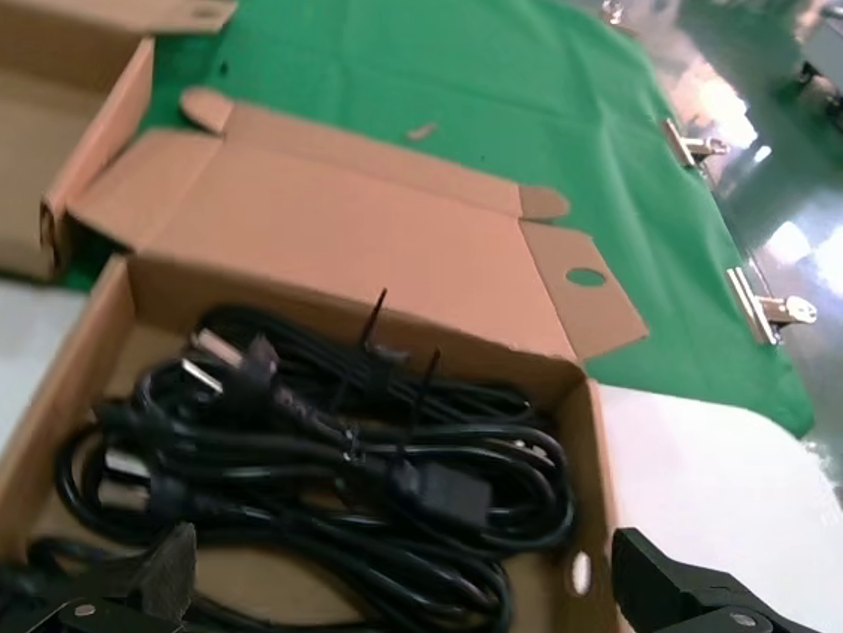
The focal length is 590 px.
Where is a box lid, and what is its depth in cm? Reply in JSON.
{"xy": [281, 197], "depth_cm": 37.2}
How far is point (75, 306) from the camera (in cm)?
31.0
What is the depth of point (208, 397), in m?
0.249
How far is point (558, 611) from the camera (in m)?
0.272
